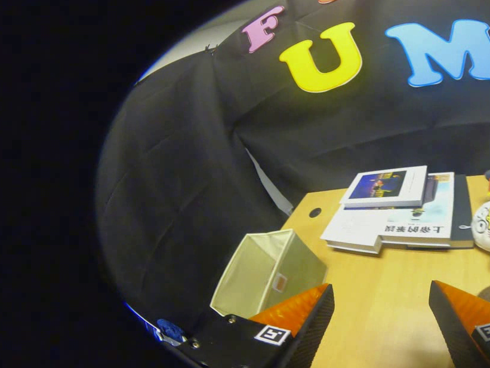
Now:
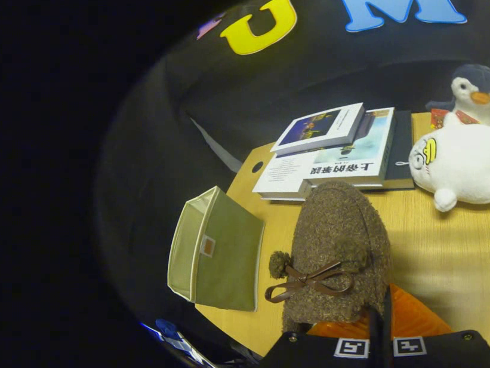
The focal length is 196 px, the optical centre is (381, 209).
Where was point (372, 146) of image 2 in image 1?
[441, 211]
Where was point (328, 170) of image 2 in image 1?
[402, 229]
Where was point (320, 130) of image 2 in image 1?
[390, 190]
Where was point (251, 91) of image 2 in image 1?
[313, 136]
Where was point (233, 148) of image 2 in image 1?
[286, 188]
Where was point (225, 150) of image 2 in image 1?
[277, 188]
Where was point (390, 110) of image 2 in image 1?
[450, 174]
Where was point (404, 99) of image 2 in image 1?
[457, 158]
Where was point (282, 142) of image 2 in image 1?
[351, 196]
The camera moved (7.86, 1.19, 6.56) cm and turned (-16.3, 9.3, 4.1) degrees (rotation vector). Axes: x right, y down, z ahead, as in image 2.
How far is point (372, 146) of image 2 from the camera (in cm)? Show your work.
Same point in image 1: (441, 211)
Lens distortion: too large to triangulate
Estimated depth ~ 36.9 cm
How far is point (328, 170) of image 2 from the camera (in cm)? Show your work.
Same point in image 1: (402, 229)
Lens distortion: too large to triangulate
Estimated depth ~ 36.5 cm
